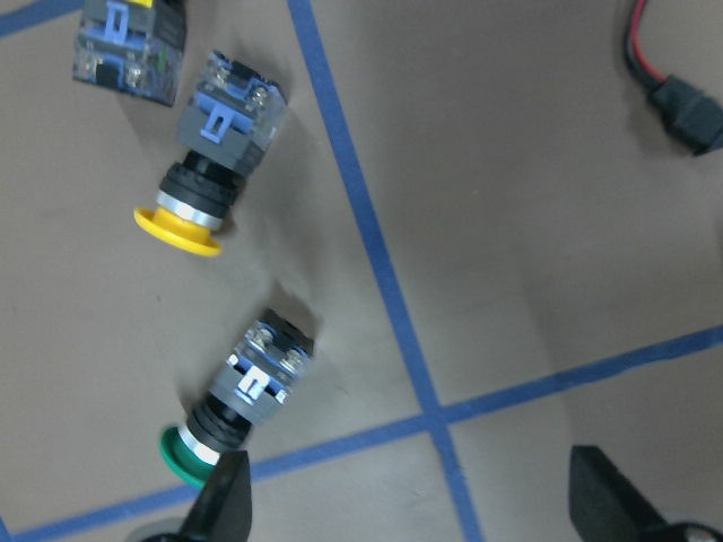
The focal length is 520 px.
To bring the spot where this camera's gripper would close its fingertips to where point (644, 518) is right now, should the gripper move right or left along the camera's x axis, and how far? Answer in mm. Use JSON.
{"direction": "right", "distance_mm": 46}

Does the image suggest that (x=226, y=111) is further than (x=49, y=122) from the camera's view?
No

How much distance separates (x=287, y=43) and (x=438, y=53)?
6.7cm

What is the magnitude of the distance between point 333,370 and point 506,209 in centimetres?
11.2

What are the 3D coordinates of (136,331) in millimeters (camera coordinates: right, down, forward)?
(-110, 28, 252)

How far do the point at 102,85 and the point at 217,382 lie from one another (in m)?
0.128

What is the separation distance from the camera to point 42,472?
0.865ft

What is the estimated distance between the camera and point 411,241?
243mm

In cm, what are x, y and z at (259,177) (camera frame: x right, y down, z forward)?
(-4.8, -4.4, 24.0)

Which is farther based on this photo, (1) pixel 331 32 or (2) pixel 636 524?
(1) pixel 331 32

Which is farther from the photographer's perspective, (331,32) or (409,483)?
(409,483)

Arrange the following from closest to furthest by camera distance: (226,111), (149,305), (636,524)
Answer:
(636,524) → (226,111) → (149,305)

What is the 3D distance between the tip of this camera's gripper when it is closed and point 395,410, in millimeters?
97

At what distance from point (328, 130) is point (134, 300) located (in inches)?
4.79

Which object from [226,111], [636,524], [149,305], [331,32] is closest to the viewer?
[636,524]

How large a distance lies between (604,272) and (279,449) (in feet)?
0.585

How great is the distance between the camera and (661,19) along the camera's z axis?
0.226m

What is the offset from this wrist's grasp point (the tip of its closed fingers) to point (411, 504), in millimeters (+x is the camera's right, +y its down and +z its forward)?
(11, 59, 104)

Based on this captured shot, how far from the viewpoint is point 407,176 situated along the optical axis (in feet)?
0.783

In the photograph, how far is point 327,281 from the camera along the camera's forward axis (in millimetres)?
247

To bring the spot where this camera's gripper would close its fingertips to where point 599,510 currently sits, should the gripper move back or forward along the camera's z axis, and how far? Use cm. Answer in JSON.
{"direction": "back", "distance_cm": 3.5}

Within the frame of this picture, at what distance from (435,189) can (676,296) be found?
0.124 m

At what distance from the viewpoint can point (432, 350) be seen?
25.1 centimetres

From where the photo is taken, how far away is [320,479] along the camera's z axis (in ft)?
0.861

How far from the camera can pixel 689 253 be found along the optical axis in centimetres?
24.3

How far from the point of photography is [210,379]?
25.5 cm

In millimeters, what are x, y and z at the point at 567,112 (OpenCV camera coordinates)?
(90, -72, 233)
